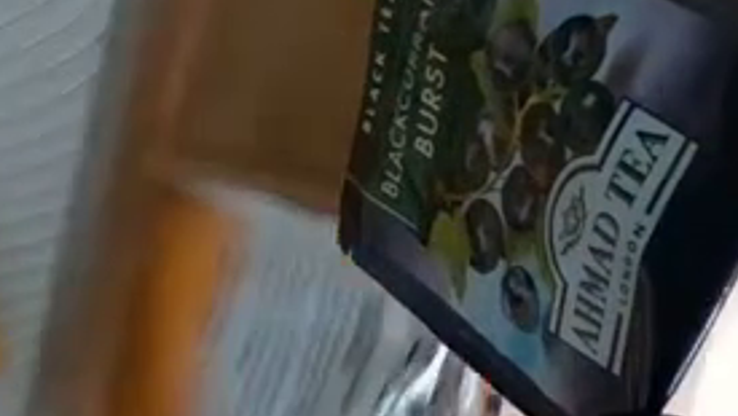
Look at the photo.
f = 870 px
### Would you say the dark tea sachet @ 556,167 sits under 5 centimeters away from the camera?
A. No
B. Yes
A.

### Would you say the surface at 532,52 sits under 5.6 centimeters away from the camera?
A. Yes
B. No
B.

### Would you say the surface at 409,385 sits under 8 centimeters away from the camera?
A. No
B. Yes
A.

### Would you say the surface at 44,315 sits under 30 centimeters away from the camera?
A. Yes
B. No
A.

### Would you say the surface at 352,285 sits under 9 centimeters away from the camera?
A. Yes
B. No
B.

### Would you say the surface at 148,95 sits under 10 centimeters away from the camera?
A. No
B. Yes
A.

